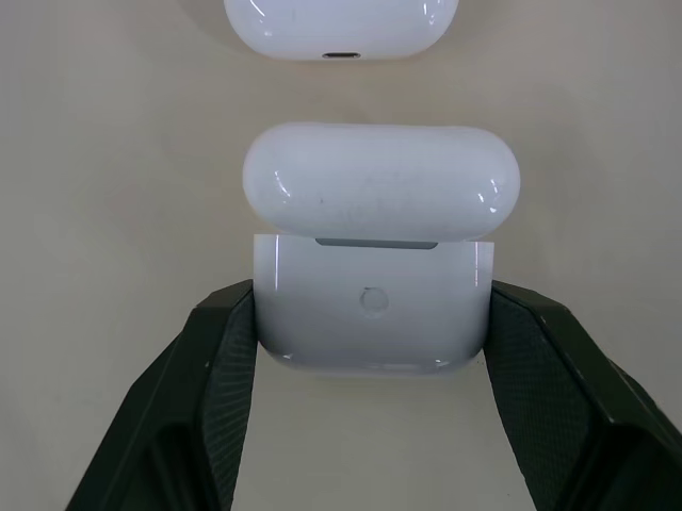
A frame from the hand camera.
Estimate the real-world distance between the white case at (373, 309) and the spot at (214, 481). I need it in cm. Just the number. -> 4.2
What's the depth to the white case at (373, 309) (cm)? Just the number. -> 8.6
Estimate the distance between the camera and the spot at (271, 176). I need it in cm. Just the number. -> 7.4
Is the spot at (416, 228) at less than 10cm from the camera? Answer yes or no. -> yes
